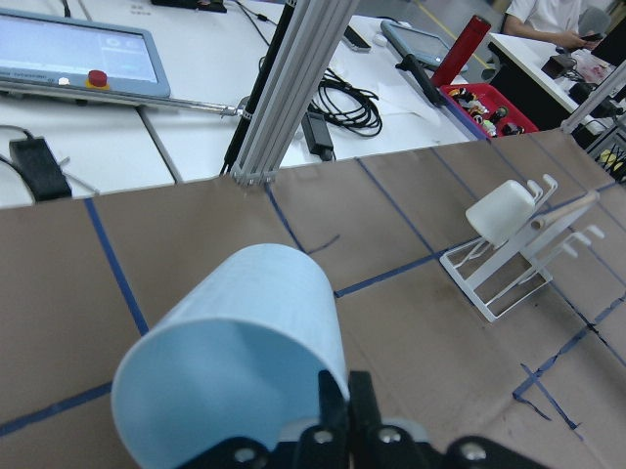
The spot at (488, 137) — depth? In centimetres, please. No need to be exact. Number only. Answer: 129
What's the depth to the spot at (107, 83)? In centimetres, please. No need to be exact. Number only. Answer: 76
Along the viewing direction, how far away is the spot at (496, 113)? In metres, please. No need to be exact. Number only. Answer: 1.41
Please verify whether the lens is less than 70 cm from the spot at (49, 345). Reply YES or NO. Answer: YES.
